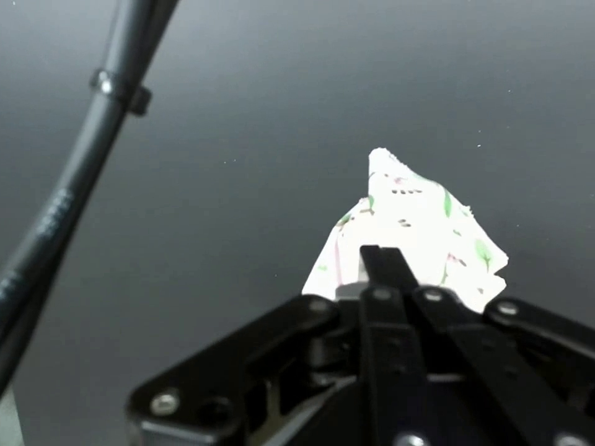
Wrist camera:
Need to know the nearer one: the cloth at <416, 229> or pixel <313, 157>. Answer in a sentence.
Between the cloth at <416, 229> and pixel <313, 157>, the one more in the foreground is the cloth at <416, 229>.

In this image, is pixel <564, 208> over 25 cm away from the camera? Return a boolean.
True

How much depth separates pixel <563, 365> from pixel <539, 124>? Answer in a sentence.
The offset in depth of pixel <539, 124> relative to pixel <563, 365> is 30.0 cm.

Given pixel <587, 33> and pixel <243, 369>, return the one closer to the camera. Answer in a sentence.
Between pixel <587, 33> and pixel <243, 369>, the one closer to the camera is pixel <243, 369>.

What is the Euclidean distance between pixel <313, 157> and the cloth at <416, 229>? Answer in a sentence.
The direct distance between pixel <313, 157> and the cloth at <416, 229> works out to 26.4 cm.

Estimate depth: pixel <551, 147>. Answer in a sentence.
The camera is separated from pixel <551, 147> by 41.1 cm.

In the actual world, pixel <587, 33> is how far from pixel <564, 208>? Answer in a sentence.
The real-world distance between pixel <587, 33> and pixel <564, 208> is approximately 15.1 cm.

